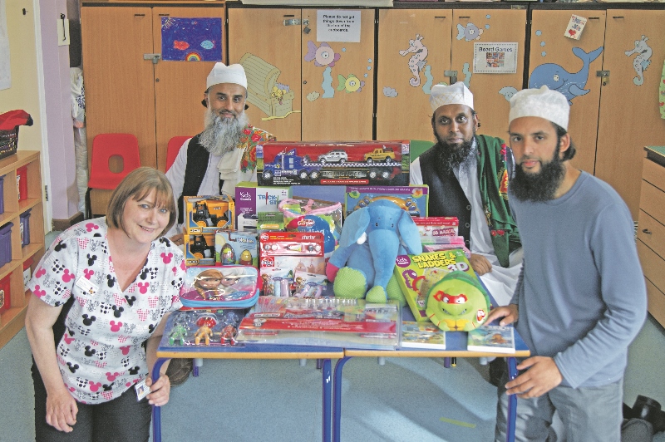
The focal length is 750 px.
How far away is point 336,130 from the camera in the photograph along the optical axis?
250 inches

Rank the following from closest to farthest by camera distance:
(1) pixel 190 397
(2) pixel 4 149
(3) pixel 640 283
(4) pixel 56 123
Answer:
(3) pixel 640 283
(1) pixel 190 397
(2) pixel 4 149
(4) pixel 56 123

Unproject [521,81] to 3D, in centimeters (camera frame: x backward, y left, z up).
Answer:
(-624, -157, 116)

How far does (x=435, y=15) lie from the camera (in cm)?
613

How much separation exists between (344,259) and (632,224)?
1.02 m

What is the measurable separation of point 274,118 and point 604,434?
14.8 feet

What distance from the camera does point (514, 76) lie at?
623cm

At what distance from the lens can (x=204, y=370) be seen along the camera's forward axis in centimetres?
373

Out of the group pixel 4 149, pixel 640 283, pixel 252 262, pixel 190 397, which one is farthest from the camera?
pixel 4 149

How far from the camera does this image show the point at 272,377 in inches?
144

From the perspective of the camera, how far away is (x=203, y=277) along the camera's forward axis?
2.73m

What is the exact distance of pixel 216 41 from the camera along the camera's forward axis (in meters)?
6.18

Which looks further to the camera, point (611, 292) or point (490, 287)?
point (490, 287)

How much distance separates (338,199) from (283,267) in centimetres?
42

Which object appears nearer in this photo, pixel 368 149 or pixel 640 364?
pixel 368 149

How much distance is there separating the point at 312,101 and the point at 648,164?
2839 millimetres

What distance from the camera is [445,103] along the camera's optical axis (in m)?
3.78

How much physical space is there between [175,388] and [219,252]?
0.98 m

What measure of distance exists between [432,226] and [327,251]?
438 millimetres

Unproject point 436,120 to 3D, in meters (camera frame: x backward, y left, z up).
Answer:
(-3.84, -0.53, 0.52)

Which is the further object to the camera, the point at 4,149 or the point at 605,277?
the point at 4,149

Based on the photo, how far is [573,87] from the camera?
20.5 feet

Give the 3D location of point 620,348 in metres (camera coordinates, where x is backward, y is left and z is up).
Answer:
(-2.19, -0.84, -0.37)
